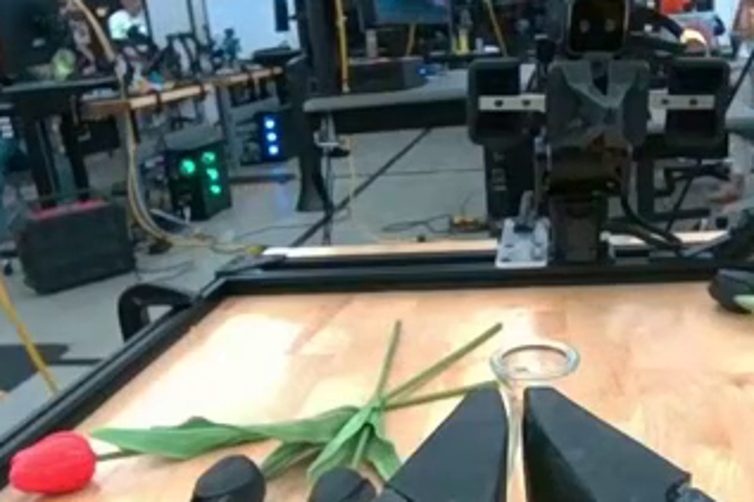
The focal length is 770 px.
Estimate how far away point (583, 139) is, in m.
0.530
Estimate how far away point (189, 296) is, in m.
0.723
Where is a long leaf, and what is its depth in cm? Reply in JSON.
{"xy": [417, 381], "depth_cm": 56.9}
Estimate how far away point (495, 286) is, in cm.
75.9
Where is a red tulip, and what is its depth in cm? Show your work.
Pixel: (58, 462)
Edges: (13, 463), (93, 463)
Span in the image = 93 - 13 = 80 px
Actual span: about 4.4 cm
Distance from the camera = focal length * actual span / span in the image = 770 * 4.4 / 80 = 42.4 cm
